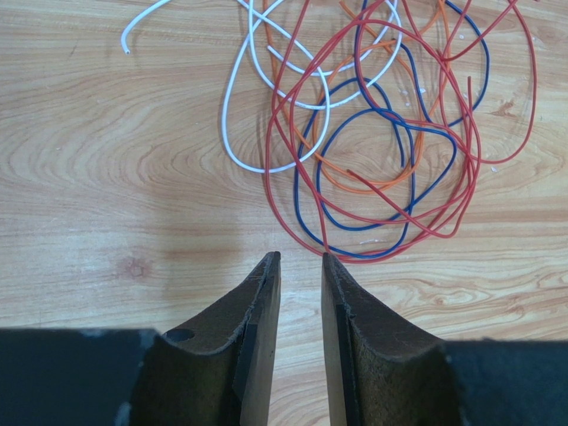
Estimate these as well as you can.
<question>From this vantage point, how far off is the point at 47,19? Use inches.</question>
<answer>7.0</answer>
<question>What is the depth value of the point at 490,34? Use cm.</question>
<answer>26.2</answer>
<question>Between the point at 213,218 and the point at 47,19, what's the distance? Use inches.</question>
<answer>4.6</answer>
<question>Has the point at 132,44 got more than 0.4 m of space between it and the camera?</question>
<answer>no</answer>
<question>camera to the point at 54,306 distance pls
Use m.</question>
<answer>0.178</answer>
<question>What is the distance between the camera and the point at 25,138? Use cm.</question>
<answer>17.5</answer>
